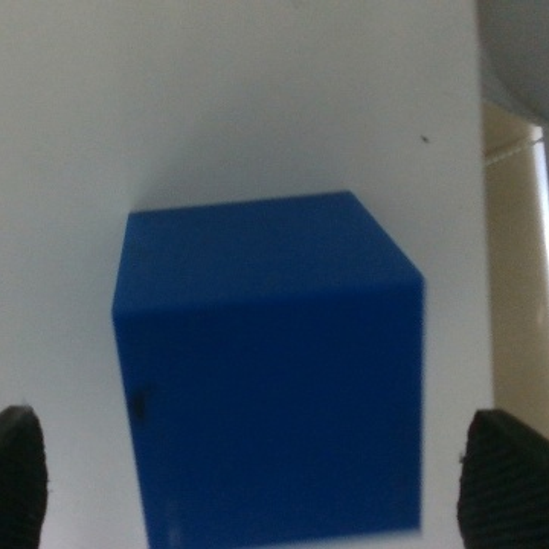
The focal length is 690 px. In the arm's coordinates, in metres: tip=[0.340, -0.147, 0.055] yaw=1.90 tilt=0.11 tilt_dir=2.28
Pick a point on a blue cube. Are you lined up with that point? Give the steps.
Blue cube: pixel (263, 359)
Going straight down, the gripper lands at: (250, 464)
Gap right in the image ≈ 0.001 m
Gap up in the image ≈ 0.020 m
Image right, in the arm's axes = (cos(yaw), sin(yaw)) = (cos(1.90), sin(1.90)) = (-0.323, 0.946)
Image up, in the arm's axes = (-sin(yaw), cos(yaw)) = (-0.946, -0.323)
Move = gap right × image right + gap up × image up = 0.001 × (-0.323, 0.946) + 0.020 × (-0.946, -0.323) = (-0.019, -0.006) m
Target = tip + move = (0.340, -0.147) + (-0.019, -0.006) = (0.321, -0.153) m
Distance to move = √((-0.019)² + (-0.006)²) = 0.01992 m
Lined up (within 0.02 m)? 0.01992 < 0.02, so yes
